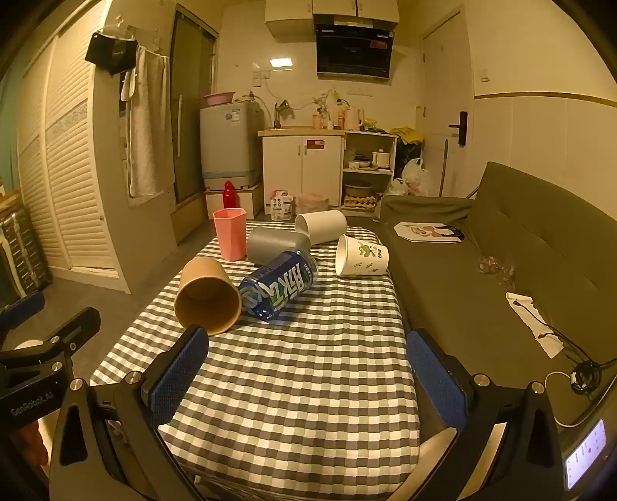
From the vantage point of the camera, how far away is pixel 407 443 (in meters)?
0.159

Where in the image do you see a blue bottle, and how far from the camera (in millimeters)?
[279,287], 300 millimeters

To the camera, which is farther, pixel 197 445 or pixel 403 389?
pixel 403 389

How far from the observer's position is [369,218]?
2137 mm

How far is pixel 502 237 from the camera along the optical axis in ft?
2.575

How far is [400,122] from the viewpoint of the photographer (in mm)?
2029

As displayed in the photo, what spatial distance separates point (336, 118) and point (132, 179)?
188.8cm

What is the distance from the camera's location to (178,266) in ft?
4.539

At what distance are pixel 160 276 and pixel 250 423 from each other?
1401 millimetres

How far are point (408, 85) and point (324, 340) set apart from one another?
8.609 feet

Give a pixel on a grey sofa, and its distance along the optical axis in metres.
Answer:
(501,269), 0.730 metres

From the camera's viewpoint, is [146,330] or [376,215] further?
[376,215]

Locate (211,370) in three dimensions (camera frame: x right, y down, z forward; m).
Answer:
(-0.113, 0.131, 0.239)

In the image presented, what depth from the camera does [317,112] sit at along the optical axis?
6.751ft

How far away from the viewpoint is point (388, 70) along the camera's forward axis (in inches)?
65.73

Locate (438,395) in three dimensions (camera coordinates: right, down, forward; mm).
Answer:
(48, 50, 67)

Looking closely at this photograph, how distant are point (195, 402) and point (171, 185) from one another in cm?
174.1

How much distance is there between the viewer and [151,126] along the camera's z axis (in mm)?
1048

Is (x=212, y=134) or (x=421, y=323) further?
(x=212, y=134)
